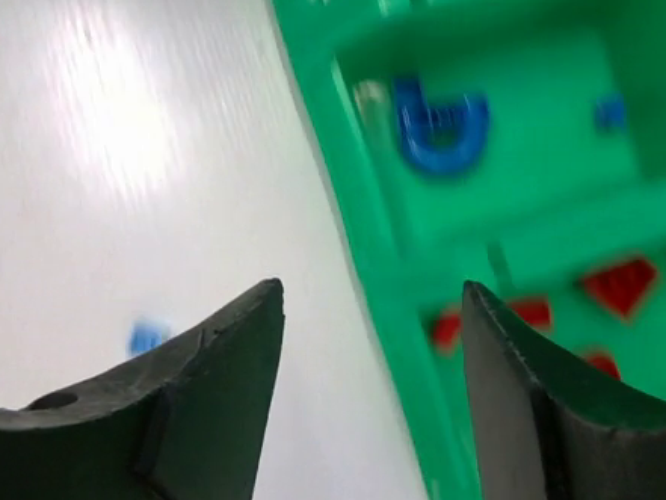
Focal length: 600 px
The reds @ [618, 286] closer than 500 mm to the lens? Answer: yep
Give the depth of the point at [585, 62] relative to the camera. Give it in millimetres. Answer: 304 mm
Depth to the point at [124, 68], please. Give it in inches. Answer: 12.1 in
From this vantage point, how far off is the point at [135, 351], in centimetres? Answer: 31.7 cm
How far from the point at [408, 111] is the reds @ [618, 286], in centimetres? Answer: 14.1 cm
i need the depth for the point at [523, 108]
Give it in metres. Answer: 0.306 m
